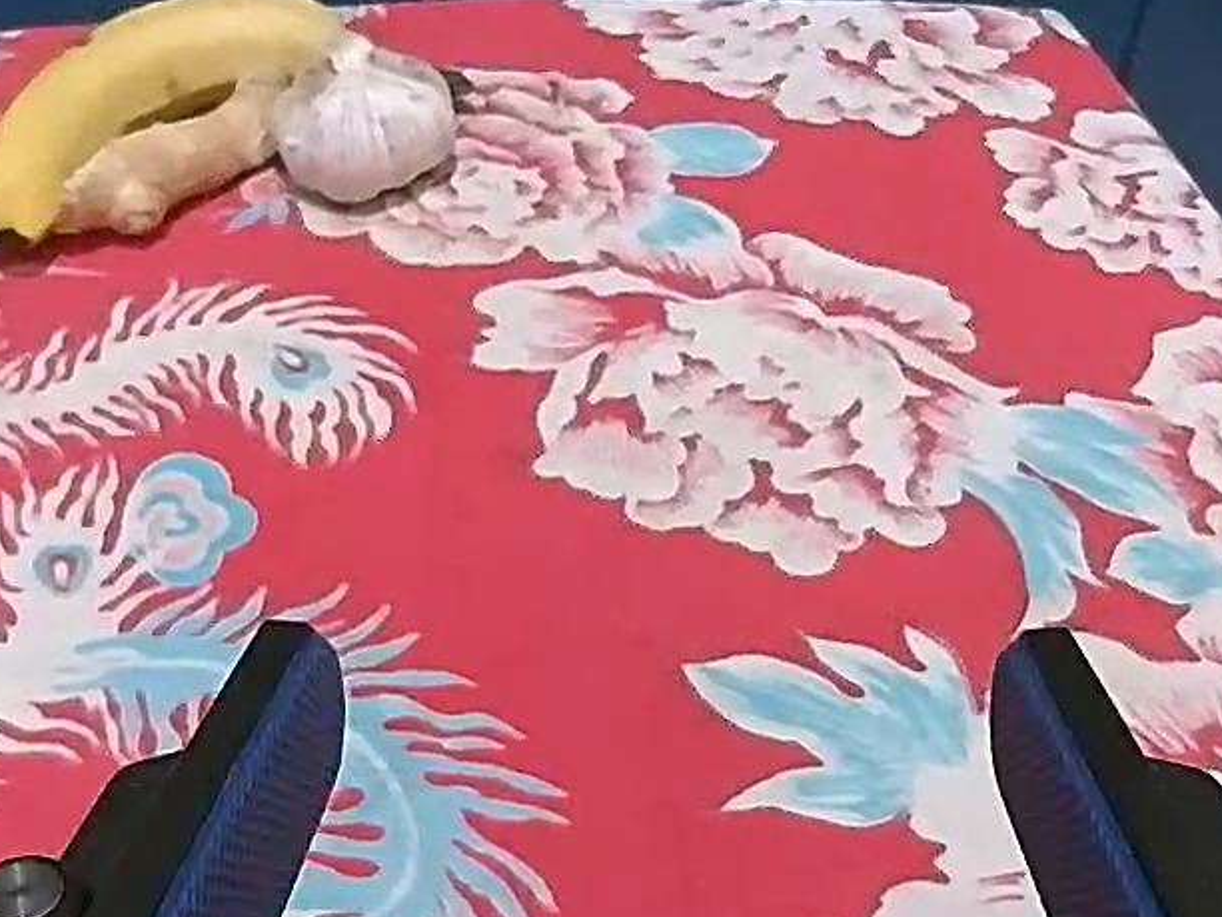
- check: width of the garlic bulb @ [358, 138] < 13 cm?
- yes
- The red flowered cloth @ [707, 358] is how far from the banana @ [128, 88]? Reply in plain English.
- The distance from the banana @ [128, 88] to the red flowered cloth @ [707, 358] is 20.5 cm.
